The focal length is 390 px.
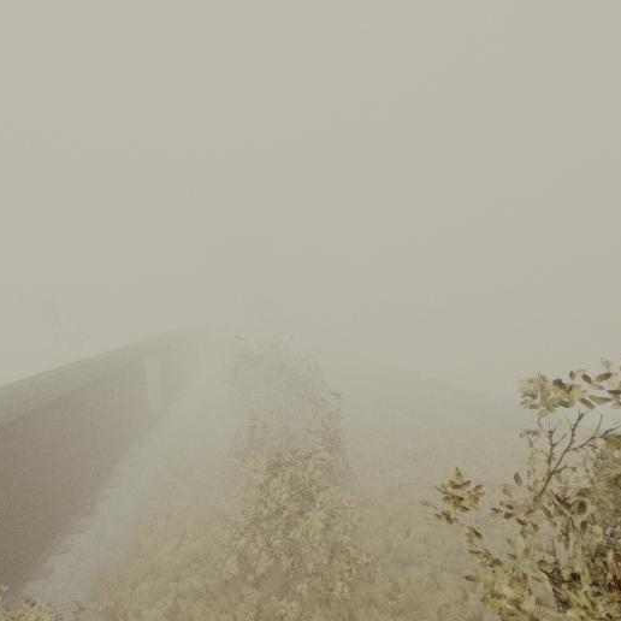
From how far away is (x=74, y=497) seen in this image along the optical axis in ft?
35.6

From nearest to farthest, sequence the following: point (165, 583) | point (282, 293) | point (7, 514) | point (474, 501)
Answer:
1. point (474, 501)
2. point (7, 514)
3. point (165, 583)
4. point (282, 293)

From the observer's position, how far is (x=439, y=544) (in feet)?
36.8

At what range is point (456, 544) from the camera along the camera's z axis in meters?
11.3

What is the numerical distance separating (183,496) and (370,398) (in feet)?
52.1

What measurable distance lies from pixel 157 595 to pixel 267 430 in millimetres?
7027

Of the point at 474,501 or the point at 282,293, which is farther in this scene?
the point at 282,293

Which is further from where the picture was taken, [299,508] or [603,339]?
[603,339]

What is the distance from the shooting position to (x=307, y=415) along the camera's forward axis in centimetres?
1479

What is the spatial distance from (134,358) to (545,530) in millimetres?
17435

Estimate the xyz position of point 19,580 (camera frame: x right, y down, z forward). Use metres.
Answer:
(-7.30, 6.81, 8.77)

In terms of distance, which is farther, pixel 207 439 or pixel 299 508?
pixel 207 439

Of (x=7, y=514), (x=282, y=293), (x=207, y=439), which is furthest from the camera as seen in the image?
(x=282, y=293)

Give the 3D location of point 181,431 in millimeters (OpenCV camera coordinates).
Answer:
(-7379, 6963, 21050)

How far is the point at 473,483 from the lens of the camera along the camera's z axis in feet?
48.2

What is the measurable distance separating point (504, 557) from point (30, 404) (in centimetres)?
1317

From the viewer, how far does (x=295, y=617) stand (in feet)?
28.4

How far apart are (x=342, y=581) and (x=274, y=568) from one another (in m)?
2.10

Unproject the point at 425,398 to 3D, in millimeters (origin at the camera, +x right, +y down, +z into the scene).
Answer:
(7692, 6106, 26317)

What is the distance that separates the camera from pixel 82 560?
10569 mm

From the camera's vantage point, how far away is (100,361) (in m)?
16.4
